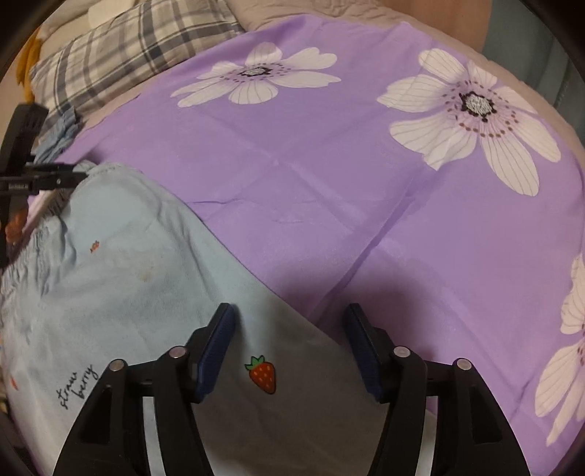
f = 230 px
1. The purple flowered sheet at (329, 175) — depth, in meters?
0.155 m from the camera.
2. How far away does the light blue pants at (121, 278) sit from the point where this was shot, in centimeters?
The depth is 12.5 cm.
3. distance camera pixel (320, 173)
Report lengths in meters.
Around 0.156 m.
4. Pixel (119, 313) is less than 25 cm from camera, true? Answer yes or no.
yes
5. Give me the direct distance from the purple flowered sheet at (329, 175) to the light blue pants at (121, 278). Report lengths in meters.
Roughly 0.165 m.
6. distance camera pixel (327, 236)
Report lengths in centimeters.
It's 13.1 cm away.
